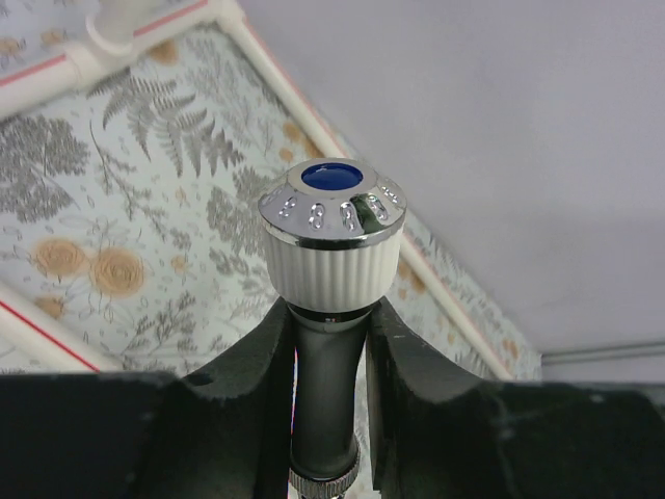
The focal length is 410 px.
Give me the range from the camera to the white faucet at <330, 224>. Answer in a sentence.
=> That's 9.7 centimetres.
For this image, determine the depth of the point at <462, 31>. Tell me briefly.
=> 45.4 centimetres from the camera.
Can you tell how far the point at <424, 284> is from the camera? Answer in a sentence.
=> Its depth is about 66.0 centimetres.
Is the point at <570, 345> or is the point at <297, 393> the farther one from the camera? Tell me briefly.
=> The point at <570, 345>, I'd say.
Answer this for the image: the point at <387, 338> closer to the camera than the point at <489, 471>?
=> no
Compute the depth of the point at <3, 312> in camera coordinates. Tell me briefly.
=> Estimated at 25.8 centimetres.
